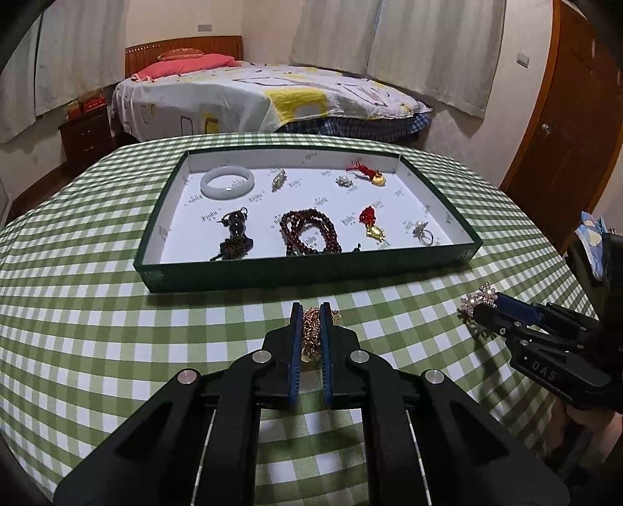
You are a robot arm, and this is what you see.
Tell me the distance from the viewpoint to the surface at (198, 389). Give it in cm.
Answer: The surface at (198, 389) is at a depth of 6.2 cm.
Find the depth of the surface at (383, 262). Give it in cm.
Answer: From where the picture was taken, the surface at (383, 262) is about 19.4 cm away.
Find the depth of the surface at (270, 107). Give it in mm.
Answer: The z-distance from the camera to the surface at (270, 107) is 470 mm.
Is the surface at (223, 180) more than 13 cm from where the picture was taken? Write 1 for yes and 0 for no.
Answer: 1
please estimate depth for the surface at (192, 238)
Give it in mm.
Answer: The distance between the lens and the surface at (192, 238) is 212 mm.
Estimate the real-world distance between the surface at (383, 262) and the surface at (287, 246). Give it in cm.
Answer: The actual distance between the surface at (383, 262) and the surface at (287, 246) is close to 8.4 cm.
